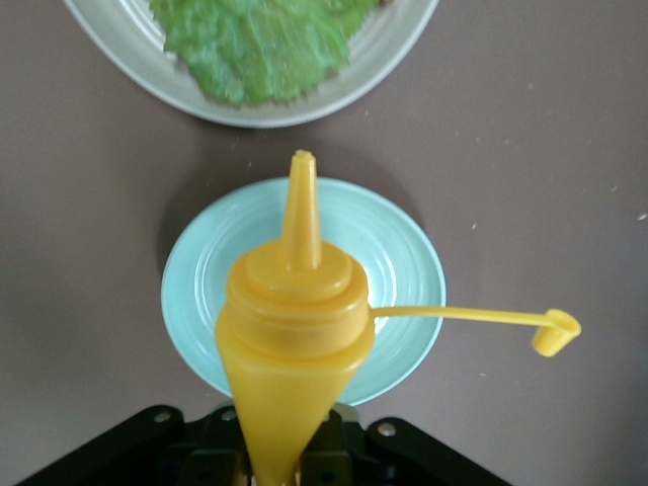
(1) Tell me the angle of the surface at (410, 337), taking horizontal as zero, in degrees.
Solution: 41
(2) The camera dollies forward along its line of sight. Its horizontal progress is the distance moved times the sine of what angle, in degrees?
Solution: 25
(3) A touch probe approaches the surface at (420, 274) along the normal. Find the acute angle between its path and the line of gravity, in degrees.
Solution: 33
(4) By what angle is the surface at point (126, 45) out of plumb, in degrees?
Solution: 67
